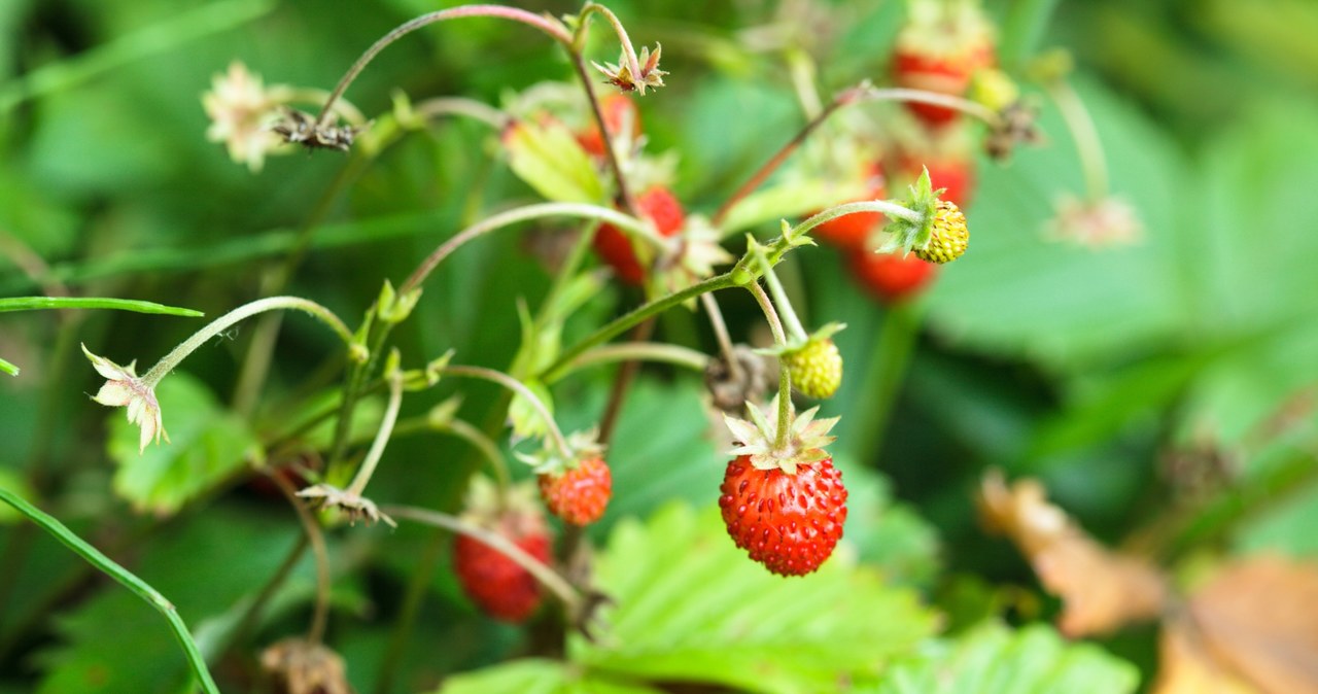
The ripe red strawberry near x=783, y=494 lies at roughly 17.4 cm from the camera.
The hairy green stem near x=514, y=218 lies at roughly 18.5 cm from the camera.
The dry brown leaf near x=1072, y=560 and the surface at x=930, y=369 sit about 8.0 cm from each other.
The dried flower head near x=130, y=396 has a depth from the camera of 16.9 cm.
